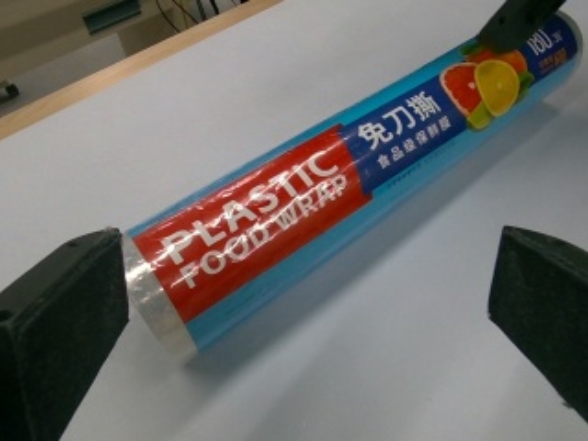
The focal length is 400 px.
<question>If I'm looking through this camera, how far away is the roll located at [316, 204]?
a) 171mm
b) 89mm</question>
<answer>a</answer>
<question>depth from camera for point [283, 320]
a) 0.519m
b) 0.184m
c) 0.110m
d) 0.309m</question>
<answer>b</answer>
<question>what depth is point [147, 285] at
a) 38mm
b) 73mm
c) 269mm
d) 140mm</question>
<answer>d</answer>
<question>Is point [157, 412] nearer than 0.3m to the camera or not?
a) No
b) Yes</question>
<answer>b</answer>
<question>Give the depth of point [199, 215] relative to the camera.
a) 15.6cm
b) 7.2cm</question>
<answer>a</answer>
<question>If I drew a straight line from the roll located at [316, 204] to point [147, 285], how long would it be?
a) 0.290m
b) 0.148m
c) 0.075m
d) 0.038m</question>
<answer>c</answer>
